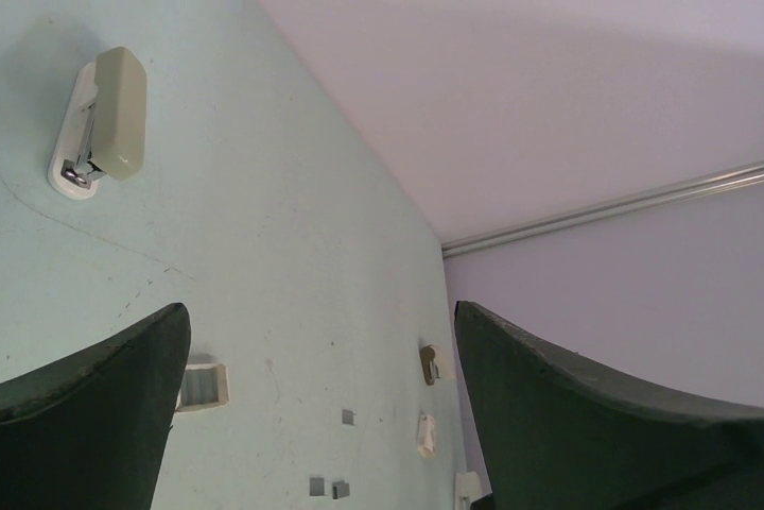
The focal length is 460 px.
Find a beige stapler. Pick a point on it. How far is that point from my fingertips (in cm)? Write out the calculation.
Where the fingertips would meet: pixel (321, 311), depth ≈ 14.9 cm
Beige stapler: pixel (100, 148), depth ≈ 26.3 cm
Ahead = object depth − fingertip depth = 26.3 − 14.9 = 11.4 cm
Right of the fingertips ≈ -12.9 cm
Down from the fingertips ≈ -8.1 cm
Distance = √(ahead² + right² + down²) = √(11.4² + (-12.9)² + (-8.1)²) = 19.0 cm
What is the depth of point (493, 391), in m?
0.115
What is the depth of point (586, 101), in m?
0.698
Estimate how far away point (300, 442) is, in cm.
43.8
